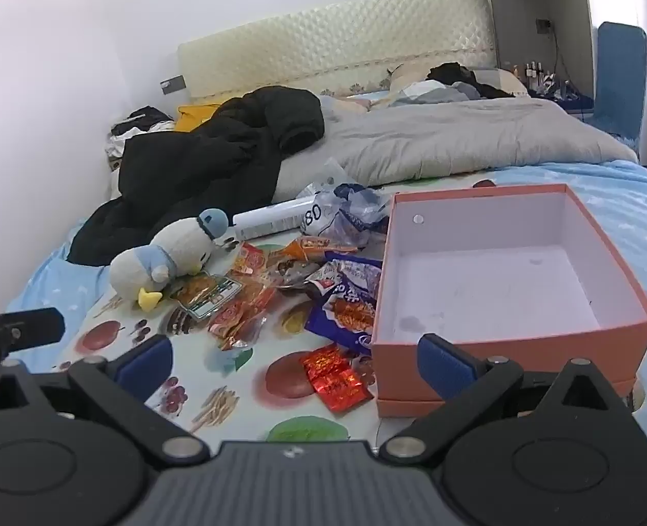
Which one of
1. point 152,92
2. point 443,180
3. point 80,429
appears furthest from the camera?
point 152,92

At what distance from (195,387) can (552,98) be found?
203.9 centimetres

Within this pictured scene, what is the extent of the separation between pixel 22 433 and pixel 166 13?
2469mm

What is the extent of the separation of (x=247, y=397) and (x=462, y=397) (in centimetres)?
43.0

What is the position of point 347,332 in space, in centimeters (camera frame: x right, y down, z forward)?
(3.2, 9.1, 49.5)

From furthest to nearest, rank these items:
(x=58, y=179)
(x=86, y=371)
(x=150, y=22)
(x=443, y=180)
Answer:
1. (x=150, y=22)
2. (x=58, y=179)
3. (x=443, y=180)
4. (x=86, y=371)

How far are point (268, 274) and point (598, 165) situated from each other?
2.746ft

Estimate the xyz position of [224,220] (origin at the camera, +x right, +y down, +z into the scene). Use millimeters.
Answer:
(-198, -85, 740)

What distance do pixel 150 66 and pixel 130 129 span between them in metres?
0.479

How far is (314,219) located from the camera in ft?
2.423

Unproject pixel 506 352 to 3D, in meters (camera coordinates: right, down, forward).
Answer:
(0.163, 0.080, 0.305)

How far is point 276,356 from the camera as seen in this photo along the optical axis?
1.697 ft

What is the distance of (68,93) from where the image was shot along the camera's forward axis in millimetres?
1513

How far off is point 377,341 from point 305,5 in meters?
2.057

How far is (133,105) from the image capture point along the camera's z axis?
212.2cm

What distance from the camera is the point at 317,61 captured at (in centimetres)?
185.3

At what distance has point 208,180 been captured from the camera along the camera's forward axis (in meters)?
0.886

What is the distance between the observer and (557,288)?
1.626 ft

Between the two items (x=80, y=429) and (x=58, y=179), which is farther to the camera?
(x=58, y=179)

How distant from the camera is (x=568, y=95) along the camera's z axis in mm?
1569

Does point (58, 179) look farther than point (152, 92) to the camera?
No

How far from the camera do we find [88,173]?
66.94 inches

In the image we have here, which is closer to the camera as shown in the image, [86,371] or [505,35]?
[86,371]
